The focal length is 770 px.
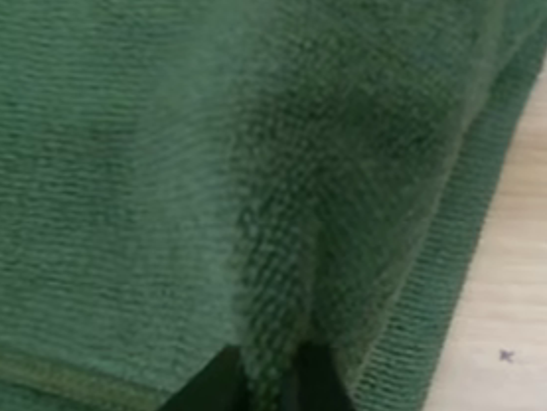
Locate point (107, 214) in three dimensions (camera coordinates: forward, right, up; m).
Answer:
(0.201, -0.042, -0.002)

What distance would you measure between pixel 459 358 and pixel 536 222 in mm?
43

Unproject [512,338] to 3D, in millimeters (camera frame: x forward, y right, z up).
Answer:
(198, 63, -35)

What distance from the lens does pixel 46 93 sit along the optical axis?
20.6 centimetres

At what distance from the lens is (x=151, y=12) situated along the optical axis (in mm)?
194

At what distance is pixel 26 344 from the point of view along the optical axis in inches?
8.26

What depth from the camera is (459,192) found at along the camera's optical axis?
0.576 ft

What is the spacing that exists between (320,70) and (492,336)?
0.091 metres

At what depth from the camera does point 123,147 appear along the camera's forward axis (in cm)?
19.9

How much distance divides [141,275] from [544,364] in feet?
0.347

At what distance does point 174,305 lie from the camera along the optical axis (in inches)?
7.47

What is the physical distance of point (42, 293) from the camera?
209mm

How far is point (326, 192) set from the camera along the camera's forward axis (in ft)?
0.475

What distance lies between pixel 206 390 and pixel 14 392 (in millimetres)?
132

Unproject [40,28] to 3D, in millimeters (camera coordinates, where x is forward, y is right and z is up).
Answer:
(204, -60, 46)

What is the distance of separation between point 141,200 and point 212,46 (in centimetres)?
4.3

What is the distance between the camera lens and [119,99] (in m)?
0.199

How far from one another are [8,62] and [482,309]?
0.461ft
